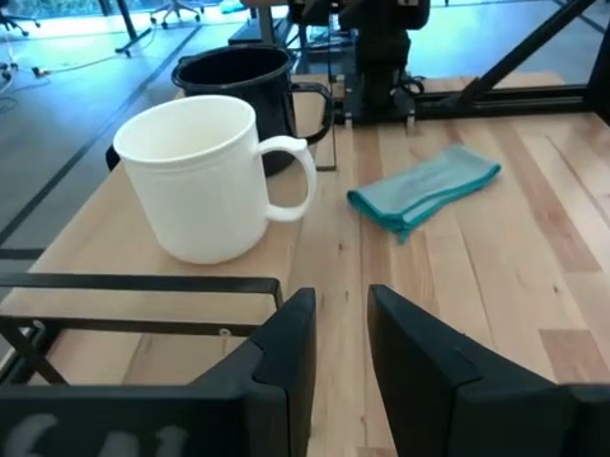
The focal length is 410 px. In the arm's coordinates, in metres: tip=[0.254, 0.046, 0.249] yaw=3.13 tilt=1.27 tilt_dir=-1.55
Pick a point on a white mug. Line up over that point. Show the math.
White mug: at (209, 178)
Where the gripper would land: below the picture
Error right in the picture ≈ -0.068 m
Error up in the picture ≈ 0.131 m
Picture right, in the arm's axes = (cos(yaw), sin(yaw)) = (cos(3.13), sin(3.13)) = (-1.000, 0.012)
Picture up, in the arm's axes = (-sin(yaw), cos(yaw)) = (-0.012, -1.000)
Move = error right * picture right + error up * picture up = -0.068 * (-1.000, 0.012) + 0.131 * (-0.012, -1.000) = (0.066, -0.132) m
Target = tip + move = (0.254, 0.046) + (0.066, -0.132) = (0.320, -0.086) m
Length of the move = sqrt(0.066^2 + (-0.132)^2) = 0.148 m
Lined up before the move (within 0.02 m)? 0.148 >= 0.02, so no
